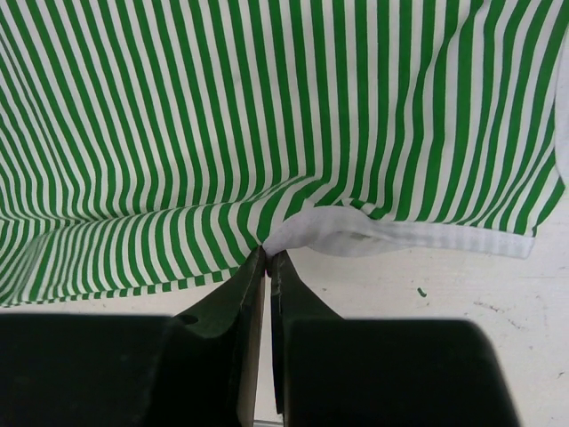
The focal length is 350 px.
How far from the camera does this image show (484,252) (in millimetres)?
192

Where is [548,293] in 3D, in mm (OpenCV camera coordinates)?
(157, 44, 205)

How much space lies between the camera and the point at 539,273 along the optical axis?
0.200 metres

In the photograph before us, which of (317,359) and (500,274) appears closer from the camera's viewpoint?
(317,359)

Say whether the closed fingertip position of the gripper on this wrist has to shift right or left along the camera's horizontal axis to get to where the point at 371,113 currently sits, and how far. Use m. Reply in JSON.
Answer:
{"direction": "right", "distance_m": 0.051}

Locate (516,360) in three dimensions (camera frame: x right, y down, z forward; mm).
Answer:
(157, 96, 233)

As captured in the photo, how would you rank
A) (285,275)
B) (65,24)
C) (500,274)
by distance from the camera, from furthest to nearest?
(500,274) → (65,24) → (285,275)

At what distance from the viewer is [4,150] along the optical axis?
0.219m

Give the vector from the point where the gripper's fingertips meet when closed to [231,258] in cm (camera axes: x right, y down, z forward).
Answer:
(-2.3, 0.5, 4.3)

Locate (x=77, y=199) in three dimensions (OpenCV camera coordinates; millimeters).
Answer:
(-134, -12, 224)

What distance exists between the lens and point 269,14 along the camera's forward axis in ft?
0.533

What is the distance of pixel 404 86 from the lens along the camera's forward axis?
6.68 inches

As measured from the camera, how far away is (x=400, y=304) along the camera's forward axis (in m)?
0.229

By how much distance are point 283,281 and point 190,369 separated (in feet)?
0.209

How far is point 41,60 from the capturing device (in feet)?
0.620

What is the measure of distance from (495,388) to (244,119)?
17.9cm

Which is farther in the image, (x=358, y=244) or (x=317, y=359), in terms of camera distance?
(x=358, y=244)

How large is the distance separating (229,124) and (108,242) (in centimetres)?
10.4

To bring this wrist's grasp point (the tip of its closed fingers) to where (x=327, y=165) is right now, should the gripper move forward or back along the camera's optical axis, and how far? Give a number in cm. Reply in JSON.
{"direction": "forward", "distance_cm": 4.5}

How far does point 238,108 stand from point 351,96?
0.197ft

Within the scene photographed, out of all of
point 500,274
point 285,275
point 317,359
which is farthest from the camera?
point 500,274

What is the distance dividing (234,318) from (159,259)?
0.458ft

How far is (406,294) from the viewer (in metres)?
0.225

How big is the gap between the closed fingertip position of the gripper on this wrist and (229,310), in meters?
0.069

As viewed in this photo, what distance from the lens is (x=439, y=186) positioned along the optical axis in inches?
7.18

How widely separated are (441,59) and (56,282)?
0.254 metres
